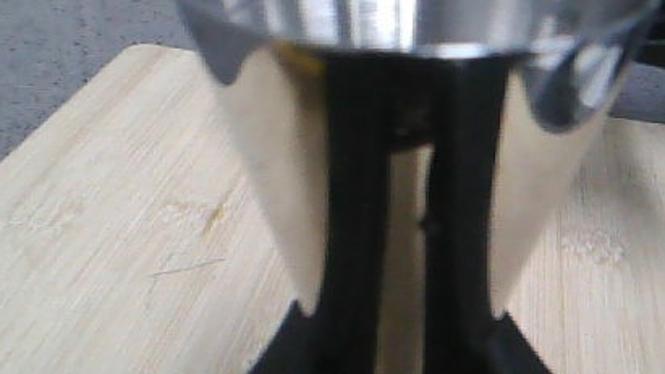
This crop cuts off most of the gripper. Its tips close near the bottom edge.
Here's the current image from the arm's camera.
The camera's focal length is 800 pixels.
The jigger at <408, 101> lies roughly 6 centimeters from the fingertips.
